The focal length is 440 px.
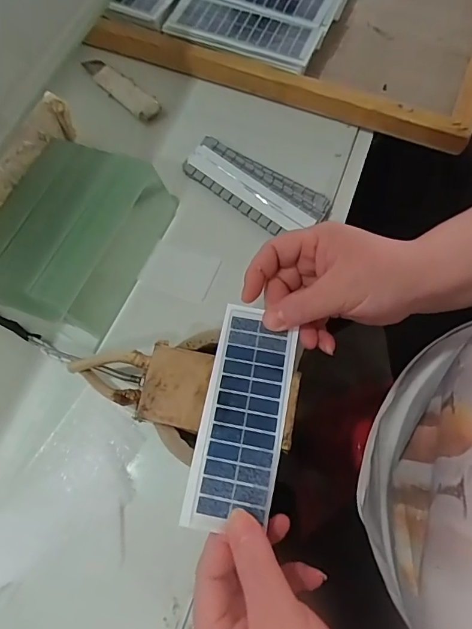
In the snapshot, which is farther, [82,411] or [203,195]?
[203,195]

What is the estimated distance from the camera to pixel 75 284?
0.39 m

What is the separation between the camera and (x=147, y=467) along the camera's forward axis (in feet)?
1.01

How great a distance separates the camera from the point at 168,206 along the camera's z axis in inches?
15.15

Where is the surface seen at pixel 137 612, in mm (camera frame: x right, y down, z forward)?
(-62, 186, 275)

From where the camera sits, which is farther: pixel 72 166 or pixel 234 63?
pixel 234 63

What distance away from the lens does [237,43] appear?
0.42 m

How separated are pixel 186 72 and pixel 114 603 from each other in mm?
460

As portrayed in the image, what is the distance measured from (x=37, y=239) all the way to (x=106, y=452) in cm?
19.0

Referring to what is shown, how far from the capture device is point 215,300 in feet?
1.18

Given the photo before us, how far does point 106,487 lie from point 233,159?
0.948 feet

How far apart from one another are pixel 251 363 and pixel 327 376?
42.0cm

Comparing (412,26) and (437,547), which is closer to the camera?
(437,547)

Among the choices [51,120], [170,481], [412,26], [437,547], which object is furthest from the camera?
[412,26]

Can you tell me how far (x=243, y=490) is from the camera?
25.9 cm

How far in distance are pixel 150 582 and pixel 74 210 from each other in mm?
289

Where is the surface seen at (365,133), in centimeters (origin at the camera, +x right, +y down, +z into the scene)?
(12.5, -17.5, 42.4)

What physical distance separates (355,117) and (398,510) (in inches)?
13.51

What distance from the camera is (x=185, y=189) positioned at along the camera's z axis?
40.1cm

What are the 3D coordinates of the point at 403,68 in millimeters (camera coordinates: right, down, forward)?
(169, -249, 444)

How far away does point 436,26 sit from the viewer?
0.46 m

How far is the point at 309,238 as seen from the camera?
11.64 inches

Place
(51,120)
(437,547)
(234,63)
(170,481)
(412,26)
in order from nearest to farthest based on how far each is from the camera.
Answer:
1. (437,547)
2. (170,481)
3. (51,120)
4. (234,63)
5. (412,26)
